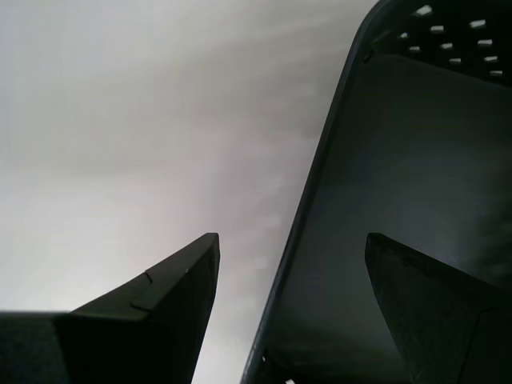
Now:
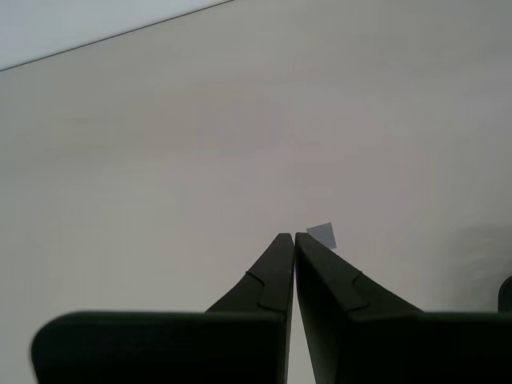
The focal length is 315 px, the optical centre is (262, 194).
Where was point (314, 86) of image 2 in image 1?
out of view
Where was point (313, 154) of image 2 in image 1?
out of view
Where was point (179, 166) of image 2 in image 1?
out of view
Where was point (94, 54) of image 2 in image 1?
out of view
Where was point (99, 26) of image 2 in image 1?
out of view
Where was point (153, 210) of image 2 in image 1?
out of view
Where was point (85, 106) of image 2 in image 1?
out of view
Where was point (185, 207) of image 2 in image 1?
out of view
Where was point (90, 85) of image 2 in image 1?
out of view
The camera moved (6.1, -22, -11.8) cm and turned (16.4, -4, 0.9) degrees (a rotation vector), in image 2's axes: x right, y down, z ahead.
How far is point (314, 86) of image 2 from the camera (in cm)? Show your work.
Match in image 1: out of view, so can't triangulate
Depth by eye ≈ 31.9 cm
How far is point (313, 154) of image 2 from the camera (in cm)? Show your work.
Match in image 1: out of view, so can't triangulate
Depth by eye ≈ 31.0 cm
